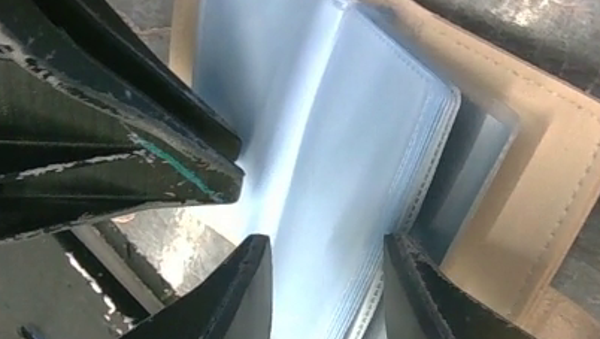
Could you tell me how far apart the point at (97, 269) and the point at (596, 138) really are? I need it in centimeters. 23.1 cm
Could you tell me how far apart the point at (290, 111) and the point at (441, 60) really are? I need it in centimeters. 5.1 cm
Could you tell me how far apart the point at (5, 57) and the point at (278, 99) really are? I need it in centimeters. 7.8 cm
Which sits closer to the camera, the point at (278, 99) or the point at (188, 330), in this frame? The point at (188, 330)
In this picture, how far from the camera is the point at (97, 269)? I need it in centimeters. 30.0 cm
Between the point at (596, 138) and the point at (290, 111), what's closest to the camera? The point at (596, 138)
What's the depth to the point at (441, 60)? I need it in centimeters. 16.5 cm
